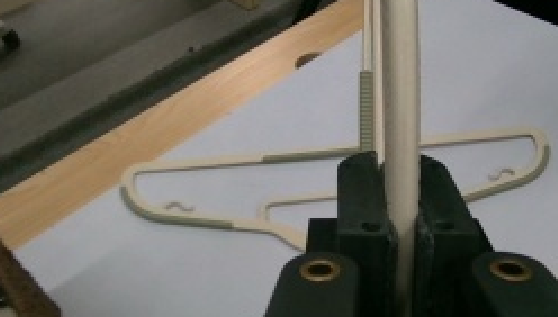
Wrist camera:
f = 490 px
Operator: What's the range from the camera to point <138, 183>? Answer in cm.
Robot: 48.0 centimetres
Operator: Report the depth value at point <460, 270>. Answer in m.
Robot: 0.074 metres
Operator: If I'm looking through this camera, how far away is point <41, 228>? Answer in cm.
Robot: 47.7 centimetres
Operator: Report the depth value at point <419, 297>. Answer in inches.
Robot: 3.1 inches
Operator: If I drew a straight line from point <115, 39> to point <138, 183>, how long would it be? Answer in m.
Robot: 1.470 metres
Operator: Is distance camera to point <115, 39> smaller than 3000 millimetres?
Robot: yes
